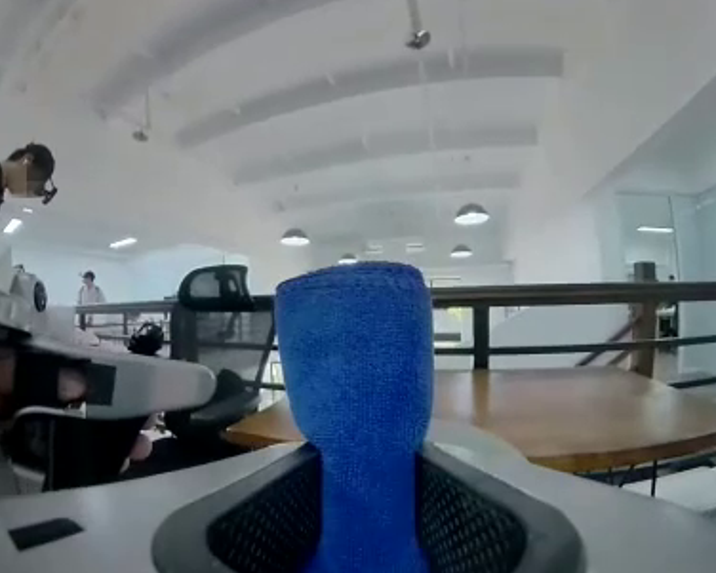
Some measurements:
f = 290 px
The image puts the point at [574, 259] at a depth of 3.2 m.
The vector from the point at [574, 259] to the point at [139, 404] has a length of 4.3 m.
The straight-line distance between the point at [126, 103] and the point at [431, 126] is 4.0 m.
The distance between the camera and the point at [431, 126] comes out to 3.8 m.
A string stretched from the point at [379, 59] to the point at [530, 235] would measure 3.7 m.
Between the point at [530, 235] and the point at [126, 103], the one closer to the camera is the point at [126, 103].
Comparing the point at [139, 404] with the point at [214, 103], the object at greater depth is the point at [214, 103].
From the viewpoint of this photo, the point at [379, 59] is 2.8 m away.
